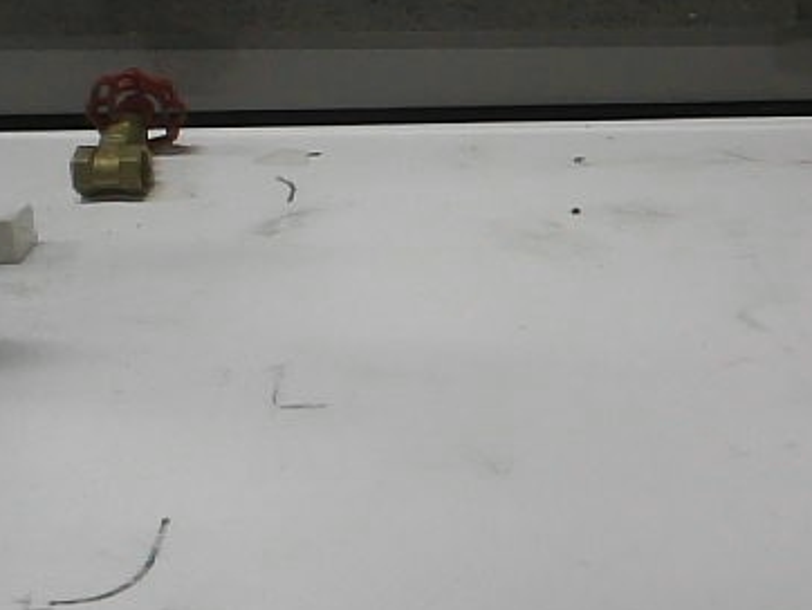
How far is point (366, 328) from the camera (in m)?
0.45
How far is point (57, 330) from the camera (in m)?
0.45
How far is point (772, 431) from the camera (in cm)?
38.5
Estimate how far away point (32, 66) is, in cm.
65.3
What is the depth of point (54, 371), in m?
0.43
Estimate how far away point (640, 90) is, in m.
0.66
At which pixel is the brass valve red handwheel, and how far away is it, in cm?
(135, 113), 59.8 cm
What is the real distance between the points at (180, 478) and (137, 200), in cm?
22.9
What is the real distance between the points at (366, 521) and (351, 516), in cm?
0.6
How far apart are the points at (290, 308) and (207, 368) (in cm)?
5.1
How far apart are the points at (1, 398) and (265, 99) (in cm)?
28.6
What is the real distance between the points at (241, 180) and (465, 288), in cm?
17.1
